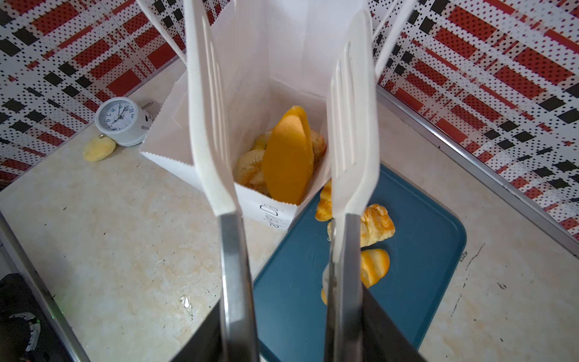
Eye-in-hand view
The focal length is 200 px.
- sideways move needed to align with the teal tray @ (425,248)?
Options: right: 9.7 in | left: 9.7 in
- right: 9.7 in
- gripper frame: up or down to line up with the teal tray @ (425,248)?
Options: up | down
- down
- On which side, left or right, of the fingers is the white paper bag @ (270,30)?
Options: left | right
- left
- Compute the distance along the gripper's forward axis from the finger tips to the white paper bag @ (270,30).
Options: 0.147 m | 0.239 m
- 0.239 m
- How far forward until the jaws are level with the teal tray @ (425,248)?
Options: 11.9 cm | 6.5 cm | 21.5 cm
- 21.5 cm
